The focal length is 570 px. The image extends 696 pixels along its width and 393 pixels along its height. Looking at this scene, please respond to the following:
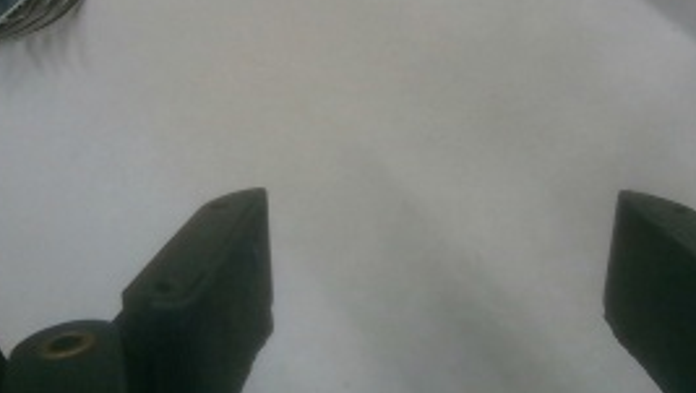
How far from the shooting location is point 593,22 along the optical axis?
180mm

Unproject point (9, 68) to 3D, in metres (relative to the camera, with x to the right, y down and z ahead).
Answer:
(-0.112, -0.042, 0.194)

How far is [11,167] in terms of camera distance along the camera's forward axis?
18.0cm

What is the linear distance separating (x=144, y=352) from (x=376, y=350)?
9.1cm

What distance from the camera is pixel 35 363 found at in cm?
6.3

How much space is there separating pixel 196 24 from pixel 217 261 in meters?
0.140

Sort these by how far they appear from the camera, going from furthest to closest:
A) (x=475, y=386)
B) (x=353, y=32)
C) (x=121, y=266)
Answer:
1. (x=353, y=32)
2. (x=121, y=266)
3. (x=475, y=386)

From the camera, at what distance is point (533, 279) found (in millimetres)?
152

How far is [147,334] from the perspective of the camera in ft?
0.218

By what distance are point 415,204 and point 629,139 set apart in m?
0.068

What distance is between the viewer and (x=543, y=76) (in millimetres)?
174

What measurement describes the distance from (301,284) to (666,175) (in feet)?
0.360

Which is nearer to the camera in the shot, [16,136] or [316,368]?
[316,368]

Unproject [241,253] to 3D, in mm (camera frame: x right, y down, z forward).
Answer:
(-15, 8, 84)

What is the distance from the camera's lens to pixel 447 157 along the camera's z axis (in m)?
0.168

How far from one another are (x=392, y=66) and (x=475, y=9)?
0.117ft

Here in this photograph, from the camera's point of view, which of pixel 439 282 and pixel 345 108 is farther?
pixel 345 108

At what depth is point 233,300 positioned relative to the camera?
81mm

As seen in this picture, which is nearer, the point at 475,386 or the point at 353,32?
the point at 475,386

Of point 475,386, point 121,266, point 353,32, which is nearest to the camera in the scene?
point 475,386

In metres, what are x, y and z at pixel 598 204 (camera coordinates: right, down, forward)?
(0.072, 0.002, 0.158)

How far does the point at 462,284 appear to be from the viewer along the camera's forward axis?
154 millimetres

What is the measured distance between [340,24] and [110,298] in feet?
0.359
